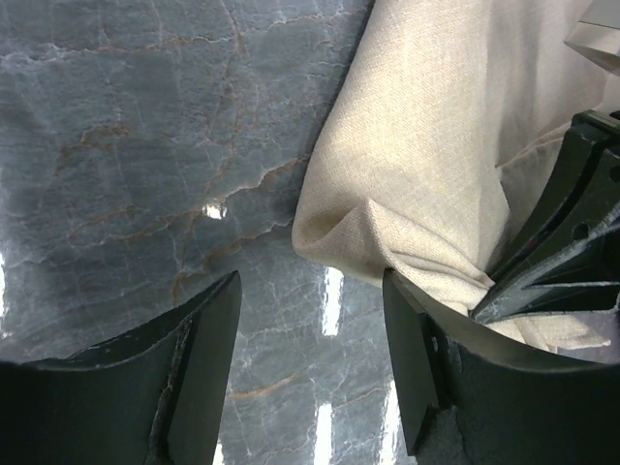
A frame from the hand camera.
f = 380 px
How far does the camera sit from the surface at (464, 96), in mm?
Roughly 204 mm
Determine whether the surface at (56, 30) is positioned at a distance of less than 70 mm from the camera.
Nope
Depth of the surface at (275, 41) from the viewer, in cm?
Roughly 15.2 cm
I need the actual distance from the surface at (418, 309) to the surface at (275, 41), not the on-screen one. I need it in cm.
Roughly 11.8 cm
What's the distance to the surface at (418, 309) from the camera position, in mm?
Roughly 101 mm
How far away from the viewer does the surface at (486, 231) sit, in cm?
Roughly 22.8 cm
